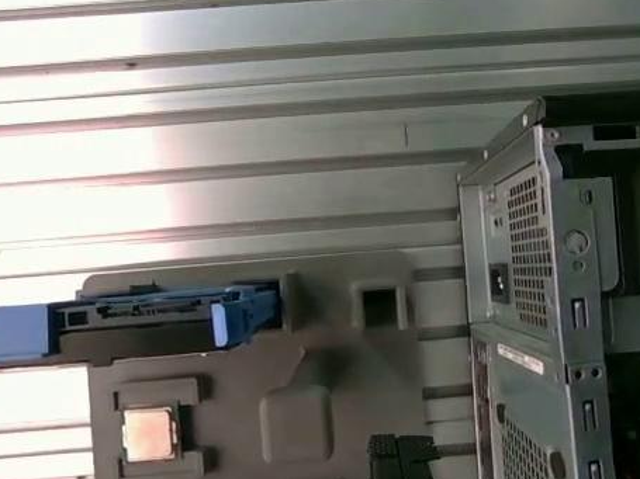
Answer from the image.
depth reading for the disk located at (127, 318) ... 22.8 cm
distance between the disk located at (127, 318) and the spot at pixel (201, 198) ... 17.0 cm
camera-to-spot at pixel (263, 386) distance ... 36.9 cm
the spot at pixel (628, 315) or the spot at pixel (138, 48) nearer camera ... The spot at pixel (628, 315)
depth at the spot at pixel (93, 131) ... 39.5 cm
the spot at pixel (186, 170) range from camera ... 38.9 cm
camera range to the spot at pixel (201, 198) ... 38.7 cm
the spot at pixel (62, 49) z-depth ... 39.9 cm
